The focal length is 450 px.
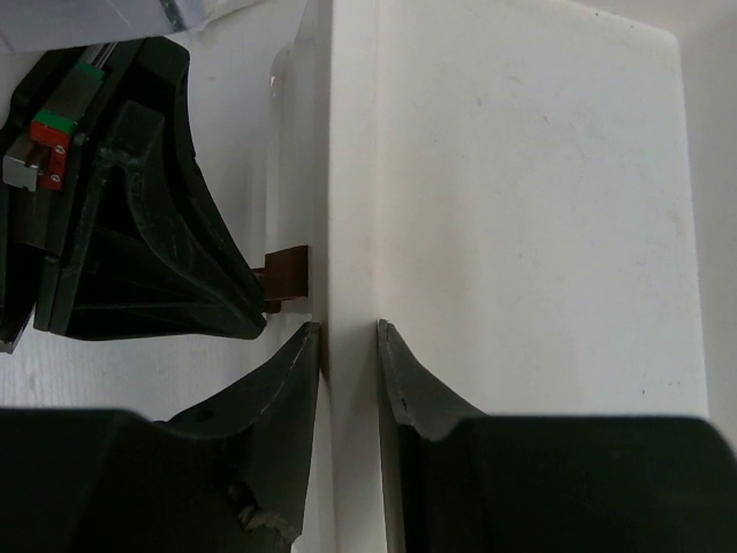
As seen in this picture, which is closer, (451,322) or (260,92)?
(451,322)

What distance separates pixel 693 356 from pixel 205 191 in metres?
0.218

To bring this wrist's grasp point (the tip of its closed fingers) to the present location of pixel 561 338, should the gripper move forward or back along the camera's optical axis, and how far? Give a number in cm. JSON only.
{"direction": "forward", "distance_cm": 2.3}

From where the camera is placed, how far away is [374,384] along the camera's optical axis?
0.138 m

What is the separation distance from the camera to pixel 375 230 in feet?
0.499

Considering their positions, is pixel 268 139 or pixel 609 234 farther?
pixel 268 139

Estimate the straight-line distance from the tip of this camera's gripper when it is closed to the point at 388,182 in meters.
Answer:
0.053

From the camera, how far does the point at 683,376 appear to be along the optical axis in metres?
0.194

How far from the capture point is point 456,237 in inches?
6.33

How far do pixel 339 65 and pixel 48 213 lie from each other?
93 millimetres

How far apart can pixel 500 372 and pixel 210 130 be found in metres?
0.314

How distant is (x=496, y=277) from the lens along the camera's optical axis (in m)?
0.165

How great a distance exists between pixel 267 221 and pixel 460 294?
0.802 ft

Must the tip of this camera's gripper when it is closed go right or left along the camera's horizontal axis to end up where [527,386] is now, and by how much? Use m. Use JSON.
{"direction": "right", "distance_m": 0.065}

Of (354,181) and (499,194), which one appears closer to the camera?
(354,181)

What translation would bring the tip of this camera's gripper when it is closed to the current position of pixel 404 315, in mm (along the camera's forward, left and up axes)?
(3, -18, 6)

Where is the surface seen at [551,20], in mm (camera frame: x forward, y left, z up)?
(184, -75, 109)

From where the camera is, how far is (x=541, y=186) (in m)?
0.174

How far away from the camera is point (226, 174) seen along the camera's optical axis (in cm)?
36.9

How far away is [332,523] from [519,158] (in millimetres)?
142

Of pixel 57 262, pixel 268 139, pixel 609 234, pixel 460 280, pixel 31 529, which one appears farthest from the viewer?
pixel 268 139

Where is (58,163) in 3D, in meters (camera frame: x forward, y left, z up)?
(0.107, 0.075, 0.029)

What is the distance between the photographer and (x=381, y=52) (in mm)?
159

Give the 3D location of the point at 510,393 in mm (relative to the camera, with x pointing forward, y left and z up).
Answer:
(164, -52, -40)

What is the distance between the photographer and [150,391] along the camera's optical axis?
33.7 cm

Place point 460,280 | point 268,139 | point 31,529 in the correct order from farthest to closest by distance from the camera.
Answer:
point 268,139, point 460,280, point 31,529
